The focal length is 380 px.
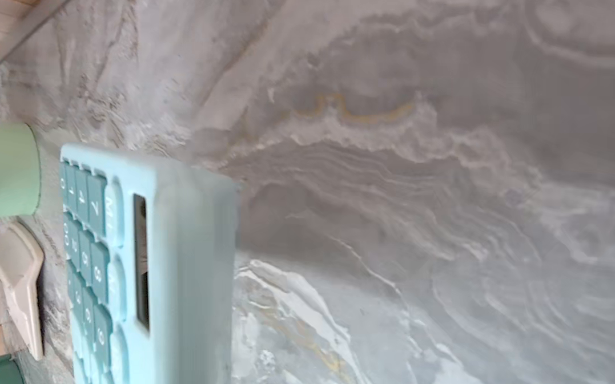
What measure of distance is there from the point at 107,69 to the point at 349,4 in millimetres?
198

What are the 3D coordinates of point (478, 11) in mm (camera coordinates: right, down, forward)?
(48, -50, 138)

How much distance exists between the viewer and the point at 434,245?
0.149 metres

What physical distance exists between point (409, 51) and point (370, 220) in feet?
0.187

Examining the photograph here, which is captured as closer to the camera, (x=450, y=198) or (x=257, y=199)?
(x=450, y=198)

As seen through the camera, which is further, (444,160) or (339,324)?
(339,324)

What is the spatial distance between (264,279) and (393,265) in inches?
2.57

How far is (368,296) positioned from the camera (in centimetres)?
16.3

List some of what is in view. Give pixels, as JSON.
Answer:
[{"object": "light blue calculator", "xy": [182, 262]}]

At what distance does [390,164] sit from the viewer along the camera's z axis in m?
0.155

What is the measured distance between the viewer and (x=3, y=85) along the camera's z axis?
1.414ft

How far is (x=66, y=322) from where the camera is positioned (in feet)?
1.177

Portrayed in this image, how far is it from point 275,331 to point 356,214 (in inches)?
2.79

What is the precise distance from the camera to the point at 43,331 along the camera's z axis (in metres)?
0.410

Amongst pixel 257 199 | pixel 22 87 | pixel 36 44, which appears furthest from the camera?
pixel 22 87

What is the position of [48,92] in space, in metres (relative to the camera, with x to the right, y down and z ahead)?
(-0.261, -0.097, 0.342)

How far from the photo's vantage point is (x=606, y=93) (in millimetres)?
125

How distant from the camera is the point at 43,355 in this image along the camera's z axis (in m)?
0.416
